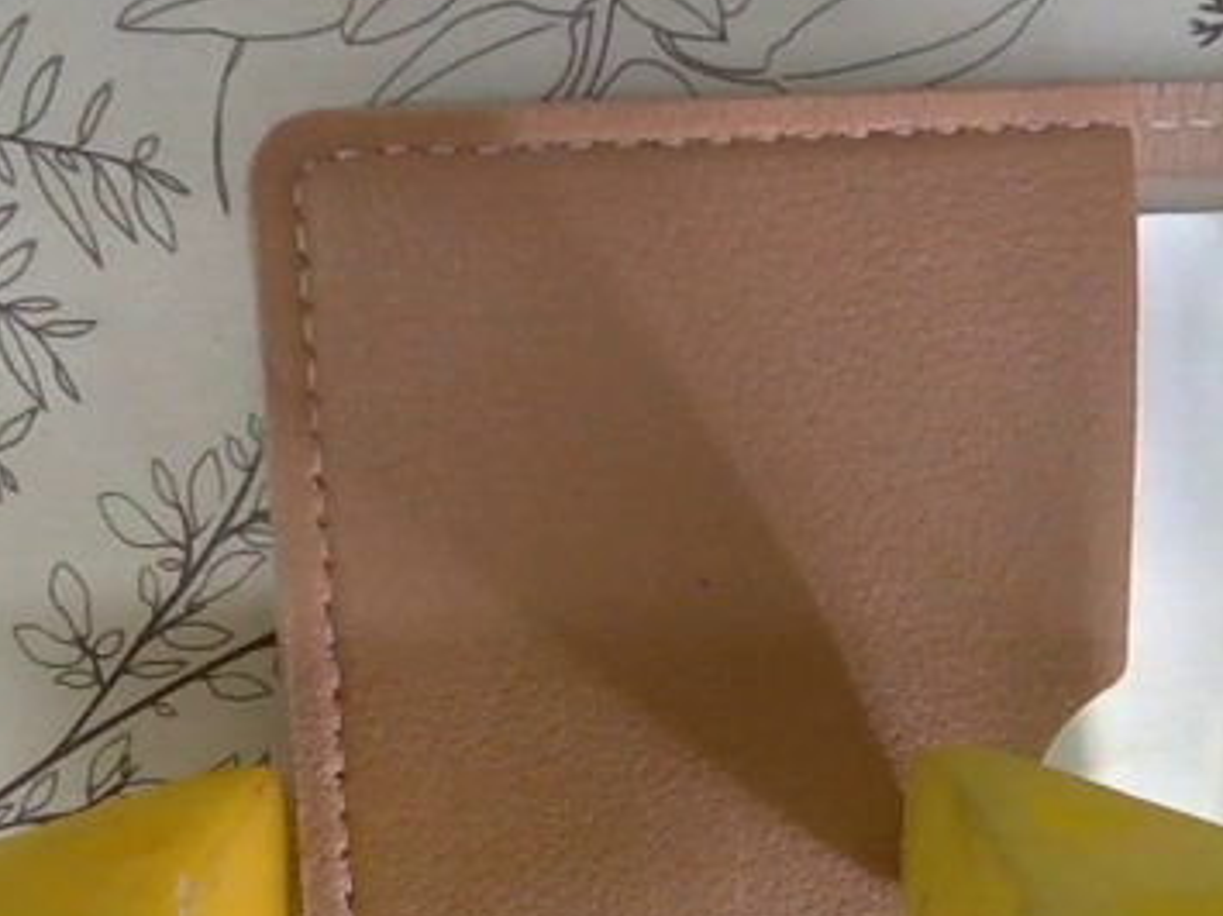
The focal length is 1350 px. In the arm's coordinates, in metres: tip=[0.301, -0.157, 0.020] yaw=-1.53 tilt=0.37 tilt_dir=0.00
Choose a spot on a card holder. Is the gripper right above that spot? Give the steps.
Card holder: at (697, 432)
Going straight down, the gripper lands at: (602, 823)
Gap right in the picture ≈ 0.007 m
Gap up in the picture ≈ 0.028 m
Picture right, in the arm's axes = (cos(yaw), sin(yaw)) = (cos(-1.53), sin(-1.53)) = (0.041, -0.999)
Picture up, in the arm's axes = (-sin(yaw), cos(yaw)) = (0.999, 0.041)
Move = gap right * picture right + gap up * picture up = 0.007 * (0.041, -0.999) + 0.028 * (0.999, 0.041) = (0.028, -0.006) m
New position = tip + move = (0.301, -0.157) + (0.028, -0.006) = (0.329, -0.163) m
Distance to move = sqrt(0.028^2 + (-0.006)^2) = 0.029 m
Lined up (within 0.02 m)? 0.029 >= 0.02, so no
